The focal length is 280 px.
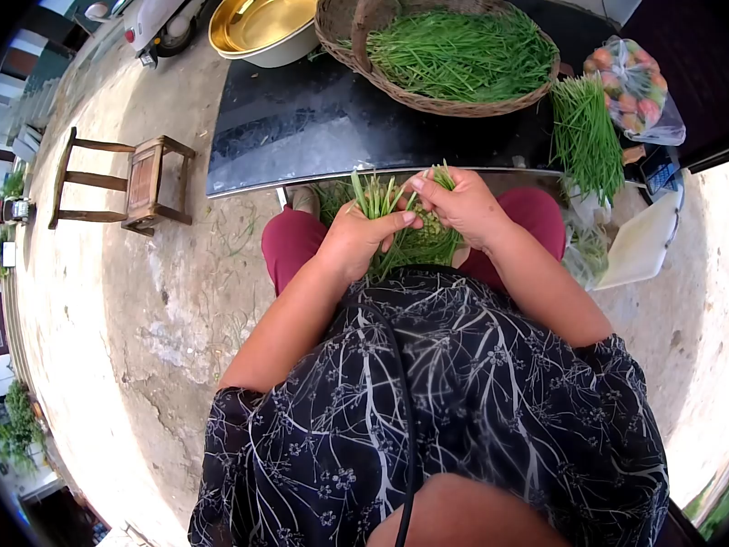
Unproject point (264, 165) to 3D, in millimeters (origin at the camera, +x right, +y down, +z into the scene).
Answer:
(-215, -228, 537)

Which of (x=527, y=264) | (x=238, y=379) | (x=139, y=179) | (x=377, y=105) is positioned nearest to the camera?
(x=527, y=264)

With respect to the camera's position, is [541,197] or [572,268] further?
[572,268]

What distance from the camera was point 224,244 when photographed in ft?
3.557

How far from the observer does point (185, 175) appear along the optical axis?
1.098 m

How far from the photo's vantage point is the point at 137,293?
116.9cm

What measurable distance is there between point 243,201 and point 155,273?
65.3cm

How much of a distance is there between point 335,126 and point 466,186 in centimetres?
34.8

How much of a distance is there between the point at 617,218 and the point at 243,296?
5.120 ft

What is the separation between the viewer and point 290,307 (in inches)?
11.68

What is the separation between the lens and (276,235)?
1.625 ft

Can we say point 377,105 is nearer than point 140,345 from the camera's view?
Yes

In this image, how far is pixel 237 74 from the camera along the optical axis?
55.2 cm

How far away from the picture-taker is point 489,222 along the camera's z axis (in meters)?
0.264

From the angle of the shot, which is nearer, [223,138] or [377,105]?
[377,105]

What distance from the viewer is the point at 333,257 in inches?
11.82

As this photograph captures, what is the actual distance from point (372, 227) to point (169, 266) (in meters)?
1.289

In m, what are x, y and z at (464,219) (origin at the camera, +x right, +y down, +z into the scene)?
(0.103, -0.056, 0.273)

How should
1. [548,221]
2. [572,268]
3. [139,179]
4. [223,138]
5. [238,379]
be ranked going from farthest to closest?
[139,179] → [572,268] → [223,138] → [548,221] → [238,379]

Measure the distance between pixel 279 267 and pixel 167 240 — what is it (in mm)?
1052

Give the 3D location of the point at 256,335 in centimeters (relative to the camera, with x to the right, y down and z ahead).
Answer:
(-12.6, 7.2, 30.3)

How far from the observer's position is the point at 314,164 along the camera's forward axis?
1.700 feet

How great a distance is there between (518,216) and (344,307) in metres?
0.332
